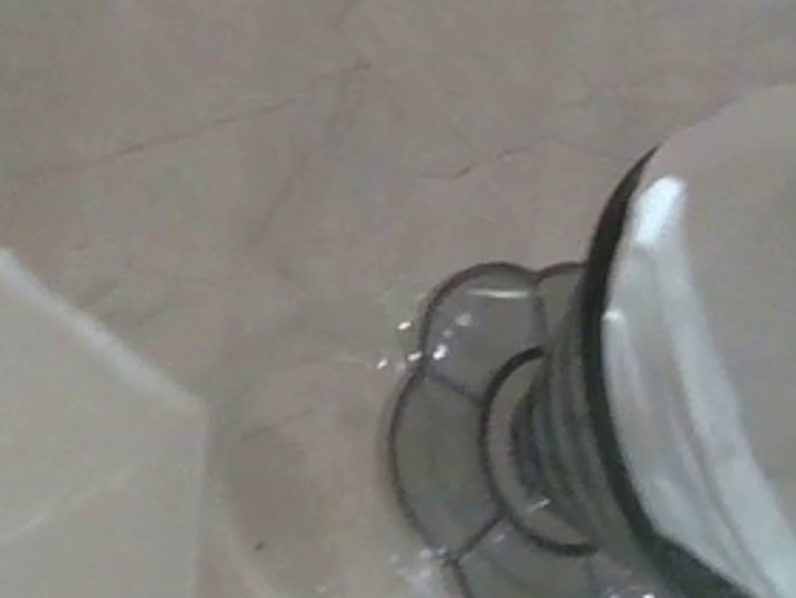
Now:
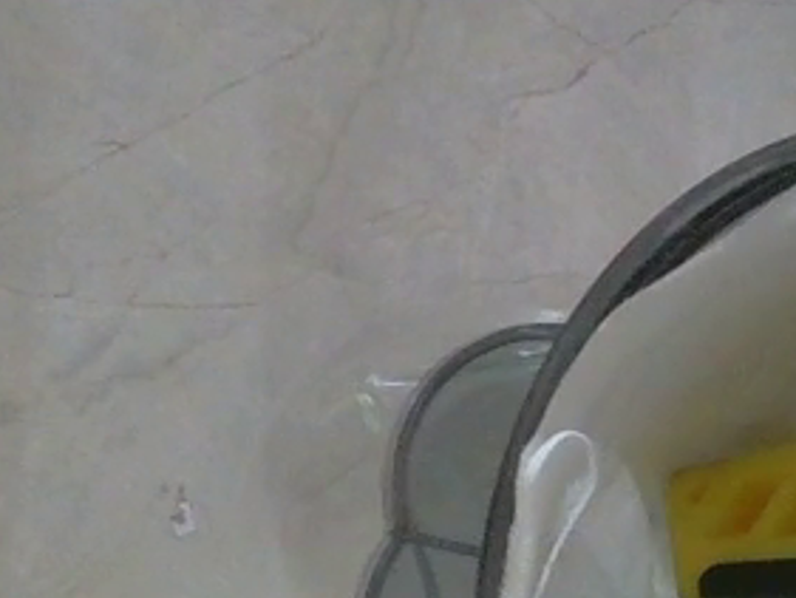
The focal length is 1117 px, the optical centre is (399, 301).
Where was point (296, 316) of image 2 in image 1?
[250, 300]
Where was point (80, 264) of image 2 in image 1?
[94, 228]
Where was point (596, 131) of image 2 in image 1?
[473, 213]
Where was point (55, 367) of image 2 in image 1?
[65, 301]
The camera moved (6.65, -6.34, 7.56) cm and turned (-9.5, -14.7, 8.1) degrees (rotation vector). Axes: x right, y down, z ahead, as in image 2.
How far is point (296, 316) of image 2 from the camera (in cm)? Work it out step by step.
Same point in image 1: (250, 300)
Lens distortion: small
Without the rotation = (250, 300) rotated by (9.5, 14.7, -8.1) degrees = (526, 114)
Shift in x = 526 - 296 = 230 px
Pixels from centre = 526 - 399 = 127 px
Depth = (focal length · move right - pixels from centre · move ahead) / shift = (1117 · 6.65 - 127 · 7.56) / 230 = (7428.05 - 960.12) / 230 = 6467.93 / 230 = 28.1 cm
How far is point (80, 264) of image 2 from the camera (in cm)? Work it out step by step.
Same point in image 1: (94, 228)
Lens distortion: small
Without the rotation = (94, 228) rotated by (9.5, 14.7, -8.1) degrees = (364, 68)
Shift in x = 364 - 80 = 284 px
Pixels from centre = 364 - 399 = -35 px
Depth = (focal length · move right - pixels from centre · move ahead) / shift = (1117 · 6.65 - (-35) · 7.56) / 284 = (7428.05 - (-264.6)) / 284 = 7692.65 / 284 = 27.1 cm
